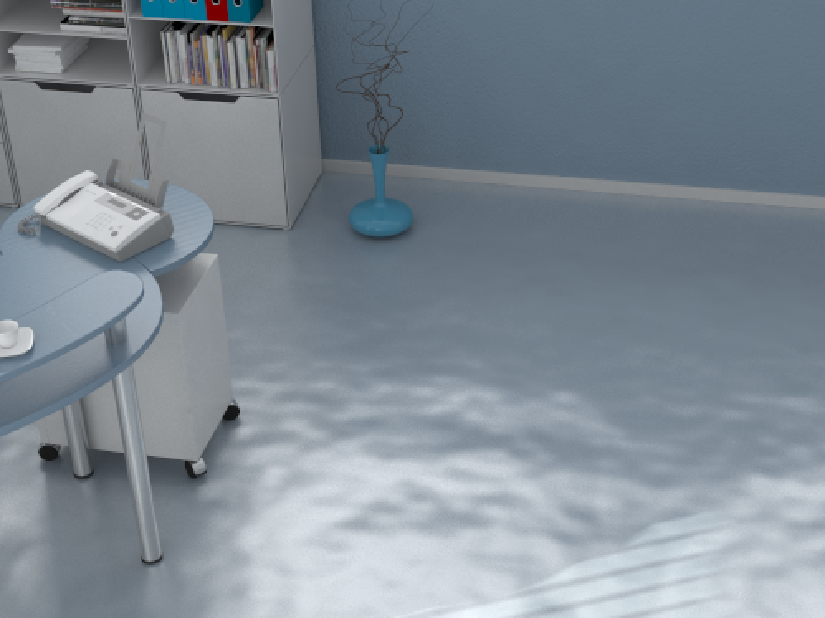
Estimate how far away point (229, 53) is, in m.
5.580
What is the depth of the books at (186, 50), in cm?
562.6
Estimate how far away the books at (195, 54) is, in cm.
562.1
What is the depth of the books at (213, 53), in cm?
560.2
